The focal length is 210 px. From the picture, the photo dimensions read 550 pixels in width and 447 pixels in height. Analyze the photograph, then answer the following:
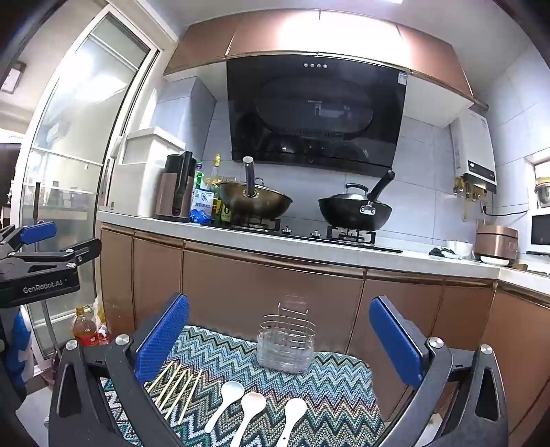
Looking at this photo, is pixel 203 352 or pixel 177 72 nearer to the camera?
pixel 203 352

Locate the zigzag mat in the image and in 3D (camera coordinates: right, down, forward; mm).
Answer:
(330,385), at (124, 373, 414)

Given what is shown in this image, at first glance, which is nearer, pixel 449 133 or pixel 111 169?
pixel 111 169

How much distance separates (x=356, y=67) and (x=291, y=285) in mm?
976

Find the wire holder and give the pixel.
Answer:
(286, 340)

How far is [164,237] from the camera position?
662 mm

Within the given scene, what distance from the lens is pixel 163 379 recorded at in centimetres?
34.9

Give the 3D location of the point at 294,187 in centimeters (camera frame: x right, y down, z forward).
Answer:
(8.1, -25.9, 116.8)

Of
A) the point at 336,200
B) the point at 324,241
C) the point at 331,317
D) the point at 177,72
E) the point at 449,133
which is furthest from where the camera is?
the point at 449,133

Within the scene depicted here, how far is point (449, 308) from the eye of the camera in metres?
0.520

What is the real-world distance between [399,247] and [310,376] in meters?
0.923

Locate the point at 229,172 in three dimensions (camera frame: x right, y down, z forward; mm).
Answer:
(-309, -377, 1226)

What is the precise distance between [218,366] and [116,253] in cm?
65.6

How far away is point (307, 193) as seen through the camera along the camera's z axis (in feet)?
3.800

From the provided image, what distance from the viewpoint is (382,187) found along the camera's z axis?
0.603 metres

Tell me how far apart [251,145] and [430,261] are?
1020 millimetres

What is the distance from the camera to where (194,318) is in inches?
25.76

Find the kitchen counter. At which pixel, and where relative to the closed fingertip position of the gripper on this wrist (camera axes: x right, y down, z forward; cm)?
(344,249), offset (17.5, 0.6, 43.4)

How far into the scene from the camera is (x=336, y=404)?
349 mm

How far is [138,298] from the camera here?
27.45 inches
